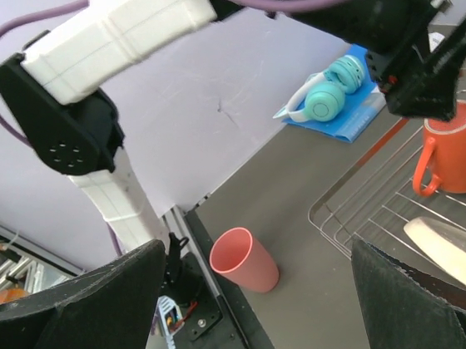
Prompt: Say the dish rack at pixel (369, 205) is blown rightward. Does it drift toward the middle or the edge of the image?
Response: the edge

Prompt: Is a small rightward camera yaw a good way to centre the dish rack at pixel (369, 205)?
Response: yes

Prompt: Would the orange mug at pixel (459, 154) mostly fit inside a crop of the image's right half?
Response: yes

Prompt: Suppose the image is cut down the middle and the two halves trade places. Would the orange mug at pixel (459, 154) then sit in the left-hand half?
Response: yes

